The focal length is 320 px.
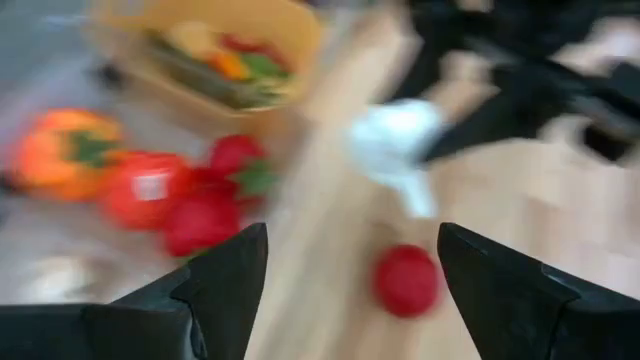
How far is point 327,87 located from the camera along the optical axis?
16.20 inches

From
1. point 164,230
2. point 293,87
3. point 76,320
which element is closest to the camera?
point 76,320

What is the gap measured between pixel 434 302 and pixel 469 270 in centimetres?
24.6

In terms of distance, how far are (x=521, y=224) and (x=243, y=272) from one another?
39.1cm

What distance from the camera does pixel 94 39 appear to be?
0.289 meters

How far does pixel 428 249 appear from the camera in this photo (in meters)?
0.350

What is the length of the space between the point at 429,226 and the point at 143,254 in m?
0.293

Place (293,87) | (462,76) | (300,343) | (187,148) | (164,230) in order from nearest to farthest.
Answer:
(164,230) < (300,343) < (187,148) < (293,87) < (462,76)

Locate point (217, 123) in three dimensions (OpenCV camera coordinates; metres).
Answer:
(-0.117, -0.066, 0.359)

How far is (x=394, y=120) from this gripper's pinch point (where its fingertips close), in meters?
0.099

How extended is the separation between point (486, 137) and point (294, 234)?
0.206m

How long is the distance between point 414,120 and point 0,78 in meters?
0.310

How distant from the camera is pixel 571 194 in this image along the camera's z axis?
0.406 meters

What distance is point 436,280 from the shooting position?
30.8 centimetres

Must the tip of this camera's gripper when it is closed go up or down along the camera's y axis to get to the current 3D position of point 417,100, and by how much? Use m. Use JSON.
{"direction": "up", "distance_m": 0.077}

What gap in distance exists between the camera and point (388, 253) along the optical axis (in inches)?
13.08

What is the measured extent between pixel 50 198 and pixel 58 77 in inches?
4.47

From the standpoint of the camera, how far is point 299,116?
38.9cm

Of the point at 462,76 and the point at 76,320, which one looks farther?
the point at 462,76

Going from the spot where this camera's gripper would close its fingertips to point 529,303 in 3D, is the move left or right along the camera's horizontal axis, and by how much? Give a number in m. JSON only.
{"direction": "right", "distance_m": 0.032}

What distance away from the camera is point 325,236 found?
1.108ft

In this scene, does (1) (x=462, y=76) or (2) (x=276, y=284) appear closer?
(2) (x=276, y=284)

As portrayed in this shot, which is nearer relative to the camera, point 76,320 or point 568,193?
point 76,320

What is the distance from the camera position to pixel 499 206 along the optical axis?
1.258 feet

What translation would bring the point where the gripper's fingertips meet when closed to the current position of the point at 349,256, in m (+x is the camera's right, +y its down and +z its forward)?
(0.017, 0.056, 0.224)

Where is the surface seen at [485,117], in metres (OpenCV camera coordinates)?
(0.091, -0.037, 0.181)

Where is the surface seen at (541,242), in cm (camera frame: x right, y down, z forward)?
(25.4, 6.9, 37.4)
